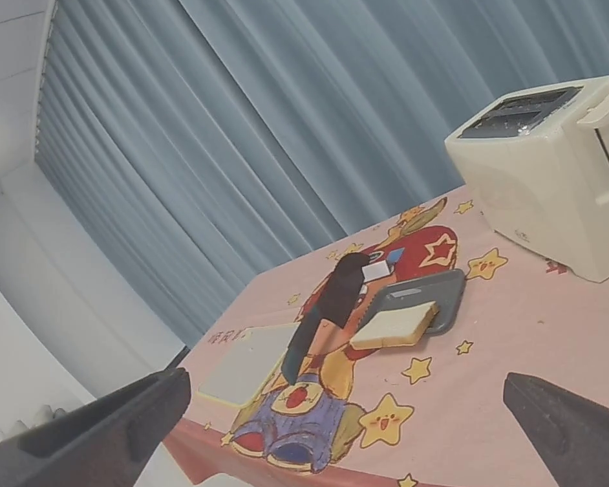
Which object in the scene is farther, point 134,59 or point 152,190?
point 152,190

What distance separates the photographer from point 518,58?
0.808 meters

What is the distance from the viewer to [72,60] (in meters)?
1.872

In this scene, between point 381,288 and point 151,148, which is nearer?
point 381,288

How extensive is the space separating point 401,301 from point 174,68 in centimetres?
157.2

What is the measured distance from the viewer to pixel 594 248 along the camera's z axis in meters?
0.240

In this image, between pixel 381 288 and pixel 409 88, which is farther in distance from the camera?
pixel 409 88

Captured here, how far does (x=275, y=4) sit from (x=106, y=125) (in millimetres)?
1580

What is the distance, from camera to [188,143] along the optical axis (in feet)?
5.713

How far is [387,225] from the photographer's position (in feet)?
2.542

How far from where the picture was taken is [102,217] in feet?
9.752

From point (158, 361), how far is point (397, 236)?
12.577 feet

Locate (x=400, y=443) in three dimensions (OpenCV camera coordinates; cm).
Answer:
(8.7, 19.6, 29.2)

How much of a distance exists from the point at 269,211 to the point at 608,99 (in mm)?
1593

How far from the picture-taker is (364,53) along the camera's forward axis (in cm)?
103.7

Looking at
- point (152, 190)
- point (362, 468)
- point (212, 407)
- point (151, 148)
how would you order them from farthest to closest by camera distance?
1. point (152, 190)
2. point (151, 148)
3. point (212, 407)
4. point (362, 468)

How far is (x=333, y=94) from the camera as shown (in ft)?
3.996

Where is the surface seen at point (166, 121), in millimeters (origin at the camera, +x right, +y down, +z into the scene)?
(-775, -652, 1730)

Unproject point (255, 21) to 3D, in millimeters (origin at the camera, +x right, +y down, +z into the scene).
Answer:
(-213, -859, 1146)

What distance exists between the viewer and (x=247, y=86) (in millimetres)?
1323

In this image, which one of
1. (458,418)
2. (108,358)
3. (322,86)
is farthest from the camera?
(108,358)

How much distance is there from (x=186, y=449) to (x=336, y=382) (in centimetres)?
60.0

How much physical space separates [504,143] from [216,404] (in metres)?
0.635
